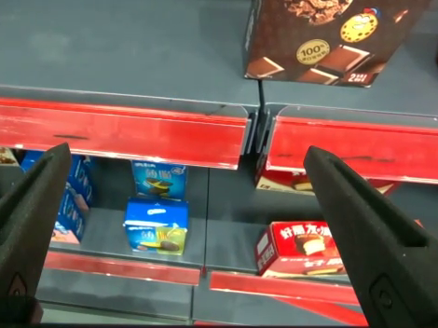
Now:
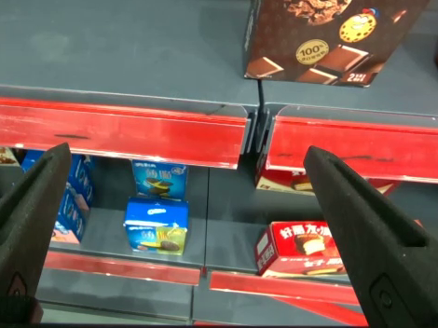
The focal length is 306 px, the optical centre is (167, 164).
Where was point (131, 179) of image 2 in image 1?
[131, 179]
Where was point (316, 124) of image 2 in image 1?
[316, 124]
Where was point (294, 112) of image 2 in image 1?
[295, 112]
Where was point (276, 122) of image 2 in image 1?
[276, 122]
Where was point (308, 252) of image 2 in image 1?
[309, 253]
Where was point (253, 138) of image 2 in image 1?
[254, 138]
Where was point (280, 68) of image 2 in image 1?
[281, 68]
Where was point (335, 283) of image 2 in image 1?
[335, 283]
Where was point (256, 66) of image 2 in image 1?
[257, 66]
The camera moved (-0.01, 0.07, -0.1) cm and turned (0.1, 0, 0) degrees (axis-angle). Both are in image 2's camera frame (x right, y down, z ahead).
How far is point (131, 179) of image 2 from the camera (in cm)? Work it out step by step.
Match in image 1: (131, 179)
Lens distortion: small
Corrected for the turn = (131, 179) rotated by (-0.1, 0, 0) degrees = (131, 180)
Parallax in y = 180 - 179 = 1 px, too small to triangulate
Depth by eye: about 60.1 cm
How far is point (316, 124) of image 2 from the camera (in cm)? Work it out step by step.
Match in image 1: (316, 124)
Lens distortion: small
Corrected for the turn = (316, 124) rotated by (-0.1, 0, 0) degrees = (316, 125)
Parallax in y = 125 - 124 = 1 px, too small to triangulate
Depth by eye: about 19.8 cm
